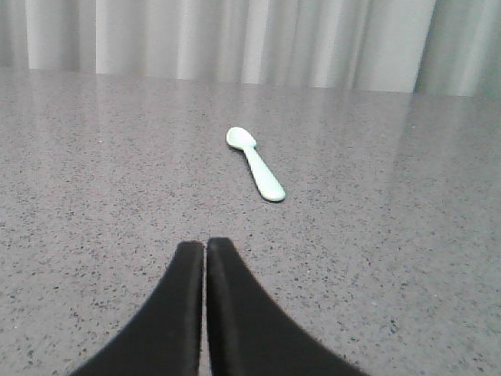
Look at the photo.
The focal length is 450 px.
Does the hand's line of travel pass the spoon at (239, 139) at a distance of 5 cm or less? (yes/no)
No

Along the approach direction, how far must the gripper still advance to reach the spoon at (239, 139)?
37.3 cm.

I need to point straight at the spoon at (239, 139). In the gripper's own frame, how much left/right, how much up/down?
4.8 cm right and 9.5 cm down.

